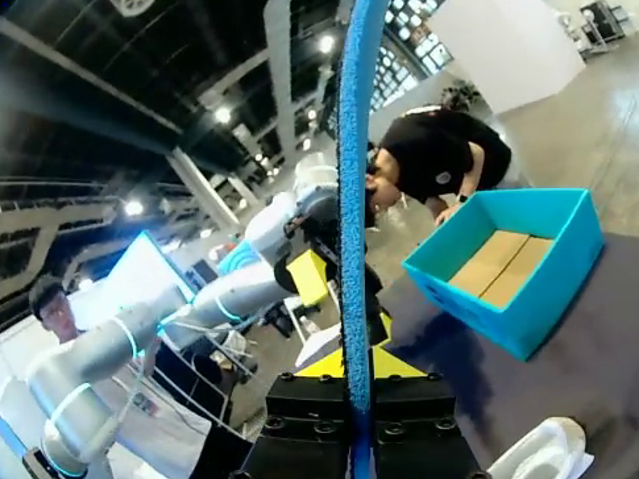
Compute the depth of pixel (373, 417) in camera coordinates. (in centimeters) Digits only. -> 7.4
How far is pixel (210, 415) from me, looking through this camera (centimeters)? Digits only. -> 222.2
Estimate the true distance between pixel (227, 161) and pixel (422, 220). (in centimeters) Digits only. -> 579.6
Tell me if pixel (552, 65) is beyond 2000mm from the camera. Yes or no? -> Yes.
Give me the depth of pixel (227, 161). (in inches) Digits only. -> 284.3
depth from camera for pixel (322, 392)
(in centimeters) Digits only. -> 7.6
